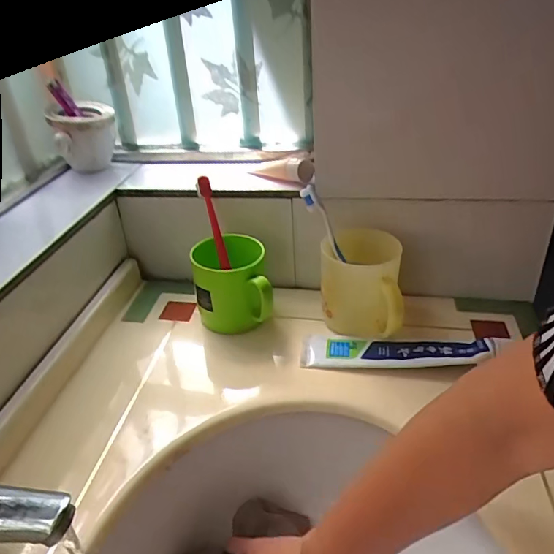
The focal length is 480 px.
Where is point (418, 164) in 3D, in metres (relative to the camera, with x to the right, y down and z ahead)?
(0.200, -0.160, 0.678)

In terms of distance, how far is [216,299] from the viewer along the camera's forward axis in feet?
1.748

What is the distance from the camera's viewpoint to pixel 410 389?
0.477 metres

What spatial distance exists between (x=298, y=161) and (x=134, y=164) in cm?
26.3

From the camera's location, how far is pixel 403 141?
613 mm

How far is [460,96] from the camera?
0.528 metres

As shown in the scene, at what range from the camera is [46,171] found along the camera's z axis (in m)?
0.652

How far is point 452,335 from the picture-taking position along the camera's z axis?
55.6cm

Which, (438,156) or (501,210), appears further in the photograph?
(438,156)

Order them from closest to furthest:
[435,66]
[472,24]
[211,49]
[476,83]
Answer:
[472,24] → [435,66] → [476,83] → [211,49]

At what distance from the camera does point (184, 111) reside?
653 mm

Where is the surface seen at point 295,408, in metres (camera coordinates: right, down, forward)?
(0.018, 0.129, 0.469)

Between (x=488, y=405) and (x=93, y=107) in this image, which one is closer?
(x=488, y=405)

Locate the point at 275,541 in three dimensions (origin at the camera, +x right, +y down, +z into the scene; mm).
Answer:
(-2, 242, 439)

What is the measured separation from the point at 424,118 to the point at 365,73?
0.555 feet

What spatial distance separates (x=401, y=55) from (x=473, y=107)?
0.212m

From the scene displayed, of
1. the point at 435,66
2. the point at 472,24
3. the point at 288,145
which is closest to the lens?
the point at 472,24

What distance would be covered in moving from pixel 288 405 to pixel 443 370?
0.161m

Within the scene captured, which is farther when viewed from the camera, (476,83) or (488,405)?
(476,83)

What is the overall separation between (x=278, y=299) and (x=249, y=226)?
10.6 centimetres

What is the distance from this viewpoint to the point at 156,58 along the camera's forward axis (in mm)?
613

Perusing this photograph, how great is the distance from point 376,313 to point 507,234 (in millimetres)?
198

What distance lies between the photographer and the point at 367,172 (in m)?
0.686
